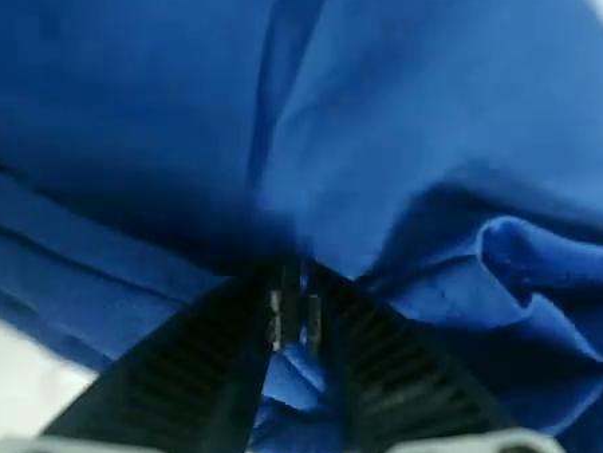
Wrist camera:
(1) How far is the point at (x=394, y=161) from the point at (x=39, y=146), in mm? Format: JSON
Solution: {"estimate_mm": 76}
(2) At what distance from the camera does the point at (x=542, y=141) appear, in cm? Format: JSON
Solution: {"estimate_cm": 13.0}
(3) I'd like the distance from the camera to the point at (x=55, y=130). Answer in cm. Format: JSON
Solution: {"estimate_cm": 12.9}
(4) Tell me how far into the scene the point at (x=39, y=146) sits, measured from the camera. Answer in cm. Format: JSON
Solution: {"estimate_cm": 13.0}
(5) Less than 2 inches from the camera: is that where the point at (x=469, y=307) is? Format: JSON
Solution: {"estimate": false}
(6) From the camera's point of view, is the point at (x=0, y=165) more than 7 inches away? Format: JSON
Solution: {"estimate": false}
